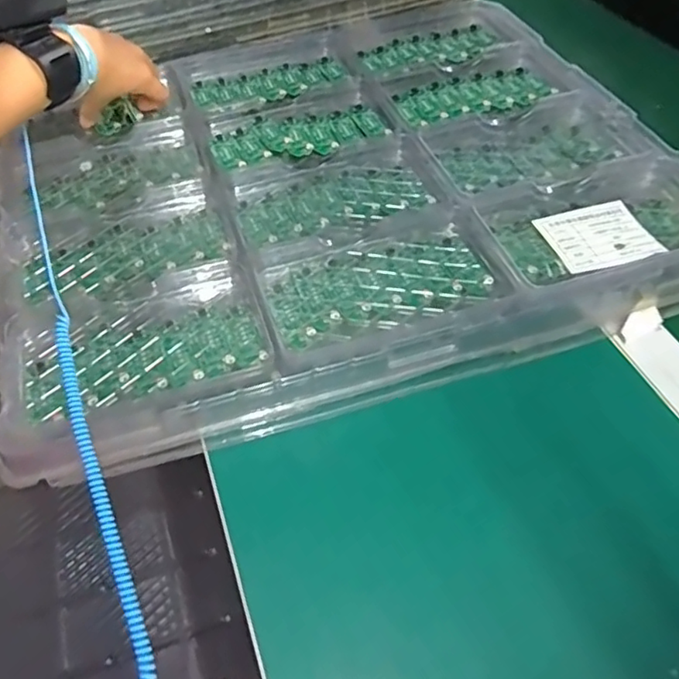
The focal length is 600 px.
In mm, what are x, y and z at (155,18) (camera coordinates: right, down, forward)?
(-202, -353, 587)

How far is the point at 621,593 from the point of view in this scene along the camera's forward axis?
1.273 feet

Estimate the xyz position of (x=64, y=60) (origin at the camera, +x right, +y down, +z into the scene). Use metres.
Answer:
(-0.198, -0.202, 0.380)

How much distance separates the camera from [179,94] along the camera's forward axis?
0.564 m

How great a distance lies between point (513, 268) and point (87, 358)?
0.316m

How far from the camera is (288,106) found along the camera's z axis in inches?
21.86

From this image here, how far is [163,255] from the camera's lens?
450 mm

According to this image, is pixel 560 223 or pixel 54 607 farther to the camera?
pixel 54 607

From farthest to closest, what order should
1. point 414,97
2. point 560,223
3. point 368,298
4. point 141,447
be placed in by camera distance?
point 414,97 → point 560,223 → point 368,298 → point 141,447

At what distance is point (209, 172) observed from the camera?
0.503 metres

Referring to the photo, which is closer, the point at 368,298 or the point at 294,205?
the point at 368,298

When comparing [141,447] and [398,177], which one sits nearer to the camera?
[141,447]

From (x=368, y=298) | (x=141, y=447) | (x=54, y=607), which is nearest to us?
(x=141, y=447)

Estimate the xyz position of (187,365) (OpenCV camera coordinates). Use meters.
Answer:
(-0.105, 0.015, 0.404)

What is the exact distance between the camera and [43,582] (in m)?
0.937

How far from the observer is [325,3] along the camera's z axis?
0.669 metres

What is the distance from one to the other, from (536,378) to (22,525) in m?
0.884

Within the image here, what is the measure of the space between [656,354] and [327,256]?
0.774 ft

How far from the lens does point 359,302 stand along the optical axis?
44.2cm

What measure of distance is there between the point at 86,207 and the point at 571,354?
0.393 metres

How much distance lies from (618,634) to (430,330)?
18.4 cm

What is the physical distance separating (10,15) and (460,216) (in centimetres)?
36.2

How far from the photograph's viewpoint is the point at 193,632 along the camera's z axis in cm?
92.8
